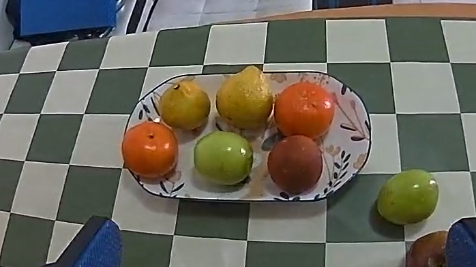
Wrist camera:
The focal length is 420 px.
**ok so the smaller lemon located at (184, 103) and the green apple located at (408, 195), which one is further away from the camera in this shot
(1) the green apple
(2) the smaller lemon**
2

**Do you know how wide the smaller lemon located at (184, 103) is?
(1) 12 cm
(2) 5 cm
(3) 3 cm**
2

